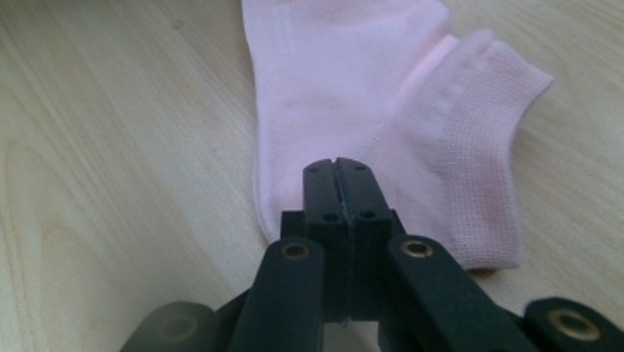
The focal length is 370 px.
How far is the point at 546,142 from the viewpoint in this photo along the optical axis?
0.423 ft

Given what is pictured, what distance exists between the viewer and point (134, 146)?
134 millimetres

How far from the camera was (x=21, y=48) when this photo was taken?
0.532ft

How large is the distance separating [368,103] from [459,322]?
83 mm

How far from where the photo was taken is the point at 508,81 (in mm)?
102

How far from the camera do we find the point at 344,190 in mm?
83

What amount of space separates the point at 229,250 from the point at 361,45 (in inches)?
3.54

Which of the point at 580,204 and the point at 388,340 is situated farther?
the point at 580,204

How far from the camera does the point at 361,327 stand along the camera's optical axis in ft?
0.312

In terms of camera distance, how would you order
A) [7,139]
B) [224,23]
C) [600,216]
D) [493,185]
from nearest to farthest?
[493,185], [600,216], [7,139], [224,23]

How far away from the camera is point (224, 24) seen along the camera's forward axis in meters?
0.165

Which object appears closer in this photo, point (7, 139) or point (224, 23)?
point (7, 139)

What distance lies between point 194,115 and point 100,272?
0.063 metres

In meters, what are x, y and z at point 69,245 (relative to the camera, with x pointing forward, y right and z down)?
(0.116, -0.078, 0.022)

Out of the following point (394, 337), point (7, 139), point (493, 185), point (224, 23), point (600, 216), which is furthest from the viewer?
point (224, 23)

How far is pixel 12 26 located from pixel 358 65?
0.166 meters

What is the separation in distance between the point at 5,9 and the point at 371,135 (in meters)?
0.193

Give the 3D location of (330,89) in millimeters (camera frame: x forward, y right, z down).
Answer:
(128, 6, -30)

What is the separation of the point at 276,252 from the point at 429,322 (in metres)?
0.028

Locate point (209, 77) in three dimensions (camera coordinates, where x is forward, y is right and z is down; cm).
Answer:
(14.9, -4.2, -4.0)

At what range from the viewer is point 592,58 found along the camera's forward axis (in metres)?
0.147

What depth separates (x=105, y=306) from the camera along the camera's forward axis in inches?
4.22
